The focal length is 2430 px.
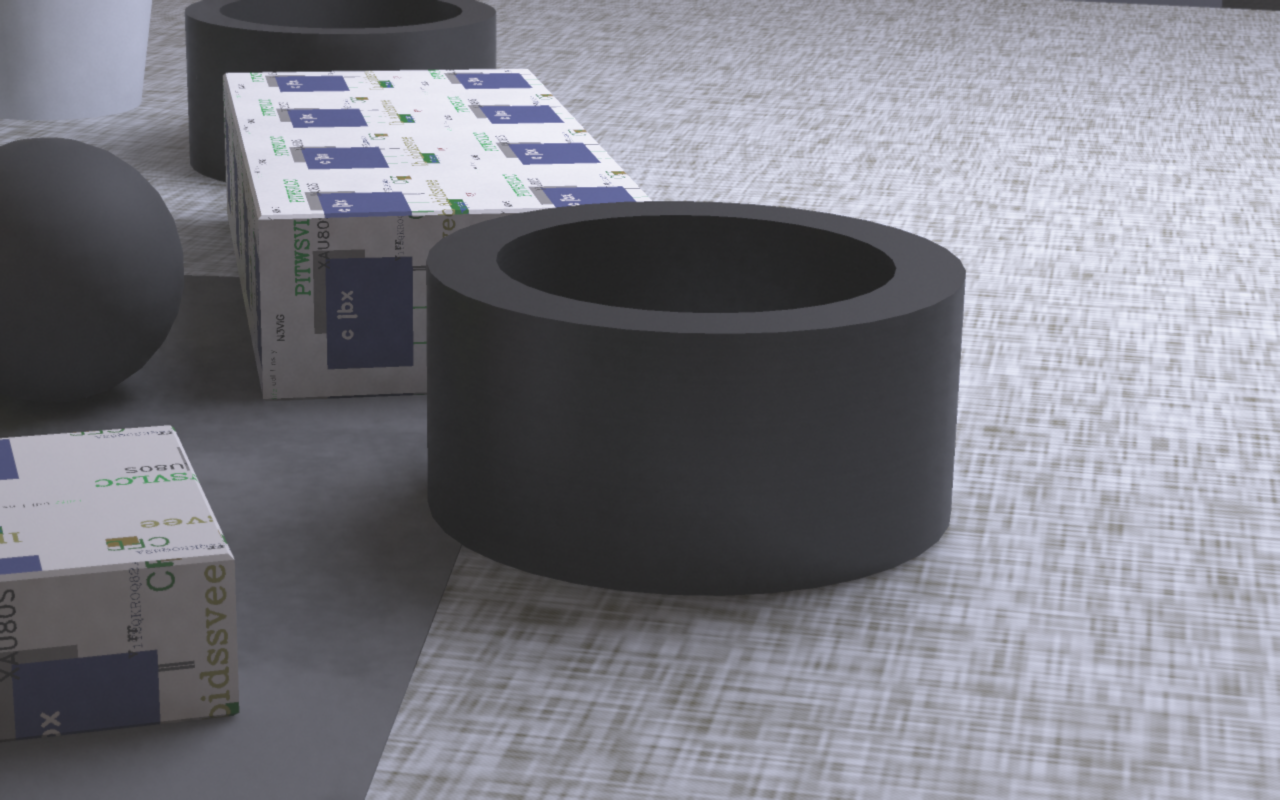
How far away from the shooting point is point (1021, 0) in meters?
1.16

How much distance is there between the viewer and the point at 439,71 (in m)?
0.69

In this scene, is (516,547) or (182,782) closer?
(182,782)

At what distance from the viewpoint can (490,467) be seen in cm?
43.8

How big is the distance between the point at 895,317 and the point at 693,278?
84mm

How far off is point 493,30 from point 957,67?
27.6 cm

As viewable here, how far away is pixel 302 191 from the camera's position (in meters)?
0.54

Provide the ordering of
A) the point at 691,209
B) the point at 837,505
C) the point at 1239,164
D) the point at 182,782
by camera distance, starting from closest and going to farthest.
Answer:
the point at 182,782, the point at 837,505, the point at 691,209, the point at 1239,164

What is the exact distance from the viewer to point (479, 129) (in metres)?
0.61

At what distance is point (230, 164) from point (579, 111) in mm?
231

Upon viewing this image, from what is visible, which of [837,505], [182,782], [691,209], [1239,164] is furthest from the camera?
[1239,164]

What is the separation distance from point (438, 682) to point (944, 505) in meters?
0.11

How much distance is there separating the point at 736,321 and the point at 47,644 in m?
0.13

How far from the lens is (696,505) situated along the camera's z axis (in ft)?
1.39

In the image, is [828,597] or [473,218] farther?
[473,218]

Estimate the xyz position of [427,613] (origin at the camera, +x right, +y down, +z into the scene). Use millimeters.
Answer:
(-37, 37, 418)

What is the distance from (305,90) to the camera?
2.169 feet

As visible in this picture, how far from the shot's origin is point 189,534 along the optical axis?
37.7 cm

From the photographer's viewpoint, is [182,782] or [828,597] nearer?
[182,782]

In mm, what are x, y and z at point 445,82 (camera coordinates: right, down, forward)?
(-54, -88, 677)

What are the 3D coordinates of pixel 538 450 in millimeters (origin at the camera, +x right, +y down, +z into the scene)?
(-18, 9, 429)

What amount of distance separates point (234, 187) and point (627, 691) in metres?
0.29

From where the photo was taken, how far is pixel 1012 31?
1.07 metres
